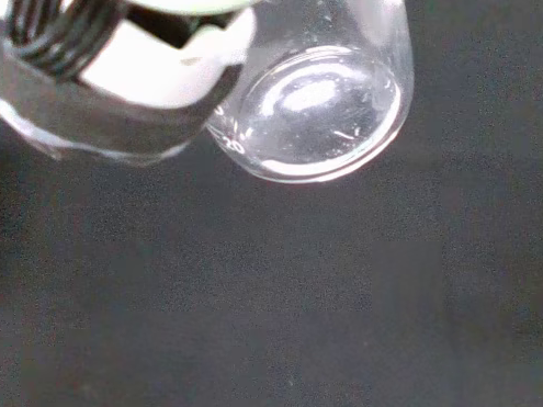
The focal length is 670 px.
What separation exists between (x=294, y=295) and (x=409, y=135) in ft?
0.600

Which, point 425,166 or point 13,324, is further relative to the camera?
point 425,166

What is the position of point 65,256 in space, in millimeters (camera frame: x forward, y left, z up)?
(424, 128, -33)

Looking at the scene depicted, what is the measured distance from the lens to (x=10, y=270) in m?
0.416

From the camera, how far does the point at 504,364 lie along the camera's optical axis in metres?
0.364

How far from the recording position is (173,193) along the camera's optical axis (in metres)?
0.467

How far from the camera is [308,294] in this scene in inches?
15.75

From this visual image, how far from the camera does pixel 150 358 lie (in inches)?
14.52

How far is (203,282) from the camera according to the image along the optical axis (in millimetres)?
408

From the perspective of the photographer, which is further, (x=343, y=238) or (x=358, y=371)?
(x=343, y=238)

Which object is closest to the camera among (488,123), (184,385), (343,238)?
(184,385)

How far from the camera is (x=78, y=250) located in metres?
0.428

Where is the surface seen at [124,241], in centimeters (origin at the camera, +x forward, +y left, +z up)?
(43.3, 9.4, -2.5)

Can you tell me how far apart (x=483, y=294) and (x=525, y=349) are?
0.140 feet

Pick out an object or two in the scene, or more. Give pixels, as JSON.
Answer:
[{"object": "beaker", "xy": [318, 98]}]

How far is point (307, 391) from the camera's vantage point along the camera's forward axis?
352mm

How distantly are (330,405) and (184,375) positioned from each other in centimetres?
8.0

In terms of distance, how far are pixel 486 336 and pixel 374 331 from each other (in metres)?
0.064
